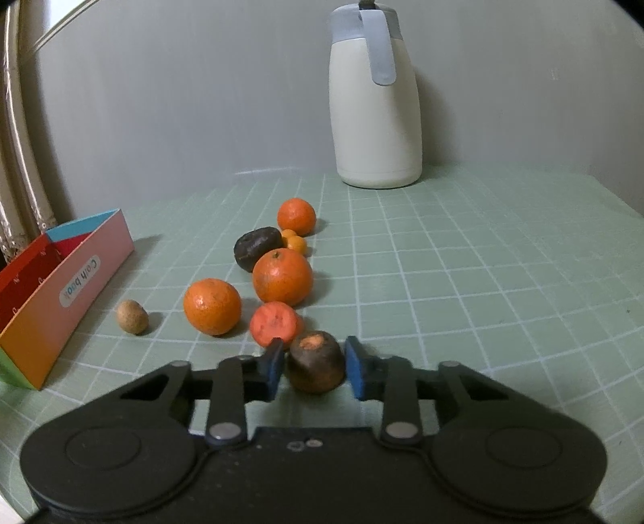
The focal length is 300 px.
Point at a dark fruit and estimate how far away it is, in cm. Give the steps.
Location: (251, 246)
Opposite edges: (236, 261), (277, 229)
Size in the image = sqrt((277 - 236)^2 + (261 - 229)^2) = 52 px
Real size ≈ 4.5 cm
Distance from the camera = focal length * real size / size in the image = 300 * 4.5 / 52 = 26.0 cm
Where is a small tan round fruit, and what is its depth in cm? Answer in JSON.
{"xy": [133, 319], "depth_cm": 19.8}
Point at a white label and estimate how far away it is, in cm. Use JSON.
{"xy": [68, 295], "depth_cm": 21.3}
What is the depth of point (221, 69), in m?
0.433
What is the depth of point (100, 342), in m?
0.204
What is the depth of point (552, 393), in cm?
11.9
